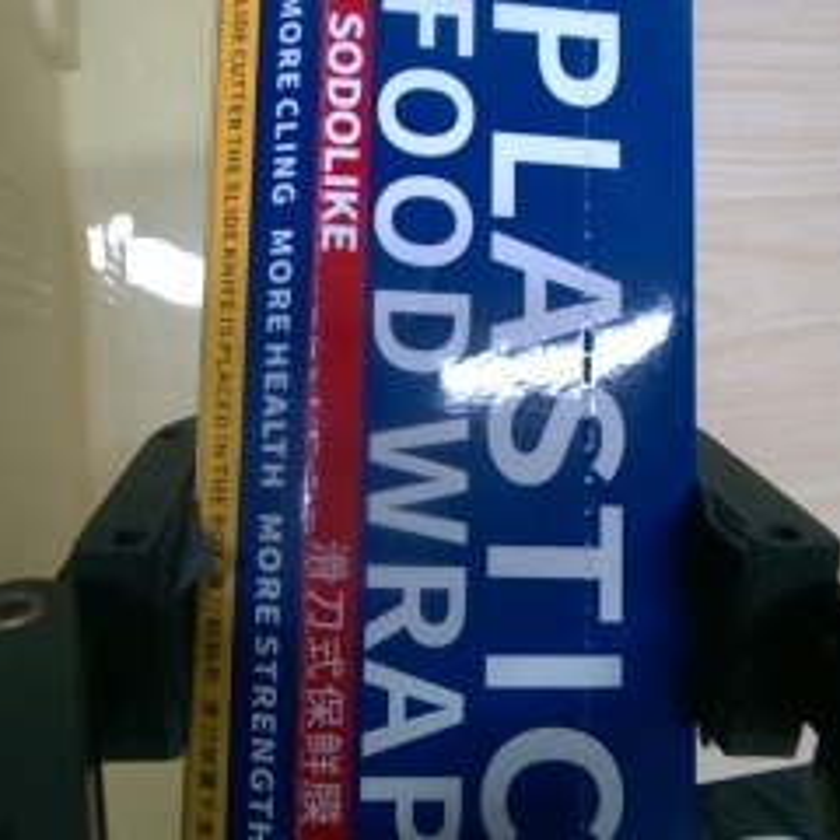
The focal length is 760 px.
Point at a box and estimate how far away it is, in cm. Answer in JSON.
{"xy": [446, 463], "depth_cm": 8.2}
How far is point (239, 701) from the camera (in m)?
0.08
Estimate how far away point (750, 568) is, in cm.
7.3
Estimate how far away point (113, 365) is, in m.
0.33
